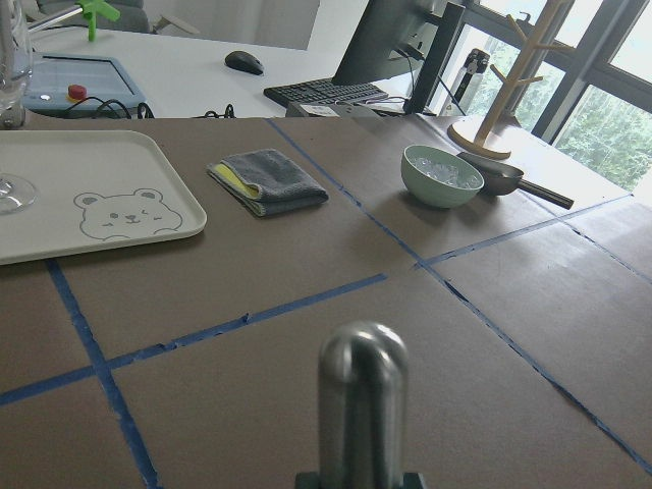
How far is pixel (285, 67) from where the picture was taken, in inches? About 56.7 inches.
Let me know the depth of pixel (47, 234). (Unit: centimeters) Maybe 44.7 centimeters.
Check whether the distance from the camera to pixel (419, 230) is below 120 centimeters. Yes
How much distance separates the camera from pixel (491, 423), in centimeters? 43.3 centimeters from the camera.
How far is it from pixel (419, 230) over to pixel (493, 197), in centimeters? Roughly 25.4 centimeters.
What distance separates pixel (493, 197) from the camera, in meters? Maybe 0.854 meters.
